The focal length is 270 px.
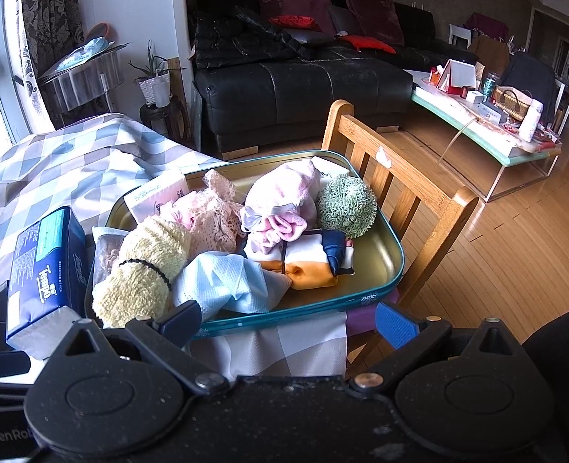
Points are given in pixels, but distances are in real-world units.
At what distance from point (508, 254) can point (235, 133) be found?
114.4 cm

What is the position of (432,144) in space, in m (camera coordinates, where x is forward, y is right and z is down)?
(1.232, 0.777, -0.466)

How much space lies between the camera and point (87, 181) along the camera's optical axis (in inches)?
14.30

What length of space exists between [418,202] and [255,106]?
2.737 ft

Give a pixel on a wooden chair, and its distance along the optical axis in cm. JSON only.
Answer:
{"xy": [408, 183], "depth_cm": 26.4}

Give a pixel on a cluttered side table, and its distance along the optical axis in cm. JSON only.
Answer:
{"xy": [460, 111], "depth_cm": 91.5}

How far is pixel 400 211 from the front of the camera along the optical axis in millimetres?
289

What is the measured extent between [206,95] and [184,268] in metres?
0.89

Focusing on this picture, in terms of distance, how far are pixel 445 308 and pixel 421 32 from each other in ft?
9.59

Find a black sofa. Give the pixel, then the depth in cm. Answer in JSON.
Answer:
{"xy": [302, 83], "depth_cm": 94.0}

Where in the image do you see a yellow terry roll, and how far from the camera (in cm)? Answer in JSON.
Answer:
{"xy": [141, 268], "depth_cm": 16.6}

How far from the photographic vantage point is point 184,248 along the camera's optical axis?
0.20m

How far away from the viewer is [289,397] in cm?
5.1

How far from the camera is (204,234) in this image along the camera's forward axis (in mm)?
232

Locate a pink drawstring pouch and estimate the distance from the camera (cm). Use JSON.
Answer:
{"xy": [281, 200], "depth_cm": 22.6}

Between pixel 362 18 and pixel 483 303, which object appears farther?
pixel 362 18

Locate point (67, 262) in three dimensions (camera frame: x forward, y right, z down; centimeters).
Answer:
(20.4, -21.4, 2.9)

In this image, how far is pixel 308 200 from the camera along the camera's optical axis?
22.5cm

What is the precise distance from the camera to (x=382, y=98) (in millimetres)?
1092

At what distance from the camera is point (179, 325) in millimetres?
97

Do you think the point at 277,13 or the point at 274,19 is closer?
the point at 274,19

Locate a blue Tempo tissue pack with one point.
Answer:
(40, 265)
